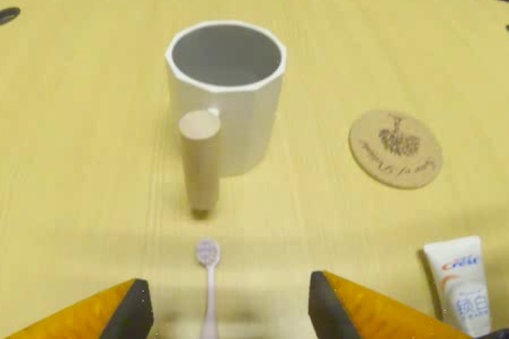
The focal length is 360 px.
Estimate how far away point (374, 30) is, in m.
0.442
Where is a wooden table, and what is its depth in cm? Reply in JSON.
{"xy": [37, 155], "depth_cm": 29.4}
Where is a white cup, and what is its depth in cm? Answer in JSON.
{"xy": [226, 94], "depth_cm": 21.3}
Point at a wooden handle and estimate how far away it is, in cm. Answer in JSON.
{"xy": [201, 158], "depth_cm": 19.8}
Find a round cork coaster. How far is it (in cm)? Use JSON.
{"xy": [395, 149], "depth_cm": 30.4}
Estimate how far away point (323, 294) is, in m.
0.121
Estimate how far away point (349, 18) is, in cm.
46.4
